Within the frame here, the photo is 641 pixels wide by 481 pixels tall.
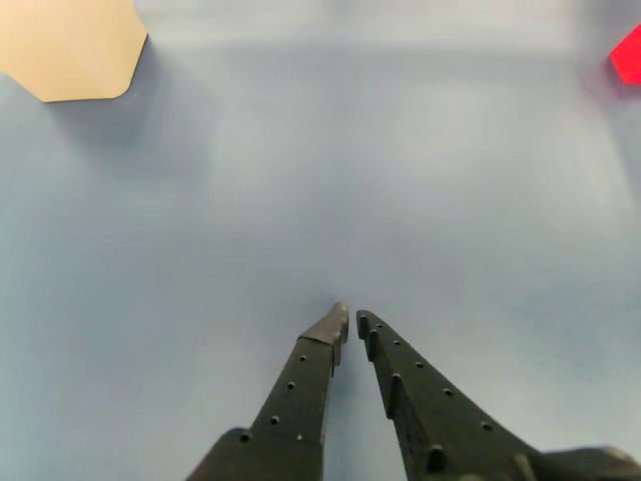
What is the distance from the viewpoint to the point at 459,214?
143 millimetres

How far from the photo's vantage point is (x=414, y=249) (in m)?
0.139

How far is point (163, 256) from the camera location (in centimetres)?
14.7

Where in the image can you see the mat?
(301, 180)

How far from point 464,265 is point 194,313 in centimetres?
15.0

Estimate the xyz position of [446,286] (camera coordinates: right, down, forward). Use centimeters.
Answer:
(7.1, 2.5, 13.2)

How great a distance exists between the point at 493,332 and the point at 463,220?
60 mm

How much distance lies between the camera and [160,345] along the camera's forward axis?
133 mm

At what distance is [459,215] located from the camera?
143 millimetres

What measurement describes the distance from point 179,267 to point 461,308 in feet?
0.517

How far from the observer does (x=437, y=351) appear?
0.124 metres

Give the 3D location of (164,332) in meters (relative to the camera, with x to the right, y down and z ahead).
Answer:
(-0.081, 0.050, 0.135)

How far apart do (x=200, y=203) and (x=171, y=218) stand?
0.020m

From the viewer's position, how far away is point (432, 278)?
13.4 centimetres

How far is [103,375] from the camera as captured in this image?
13.0cm
